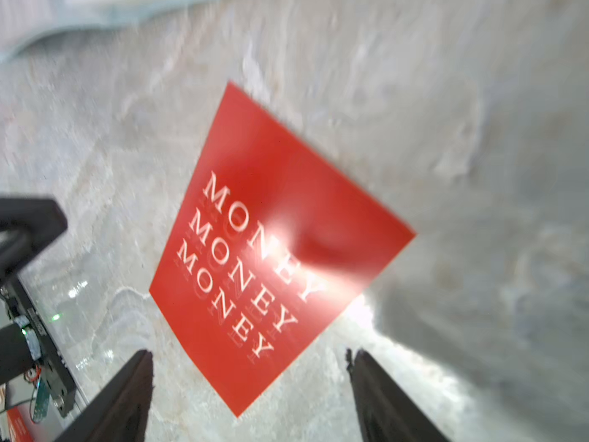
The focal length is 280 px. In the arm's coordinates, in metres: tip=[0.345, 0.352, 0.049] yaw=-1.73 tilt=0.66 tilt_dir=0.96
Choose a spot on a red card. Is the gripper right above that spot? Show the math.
Red card: pixel (281, 242)
Spot straight below the gripper: (307, 313)
Error right in the picture ≈ -0.013 m
Error up in the picture ≈ 0.028 m
Picture right, in the arm's axes = (cos(yaw), sin(yaw)) = (cos(-1.73), sin(-1.73)) = (-0.159, -0.987)
Picture up, in the arm's axes = (-sin(yaw), cos(yaw)) = (0.987, -0.159)
Move = error right · picture right + error up · picture up = -0.013 · (-0.159, -0.987) + 0.028 · (0.987, -0.159) = (0.030, 0.008) m
Goal = tip + move = (0.345, 0.352) + (0.030, 0.008) = (0.375, 0.360) m
Length of the move = √(0.030² + 0.008²) = 0.031 m
Lined up (within 0.02 m)? 0.031 ≥ 0.02, so no
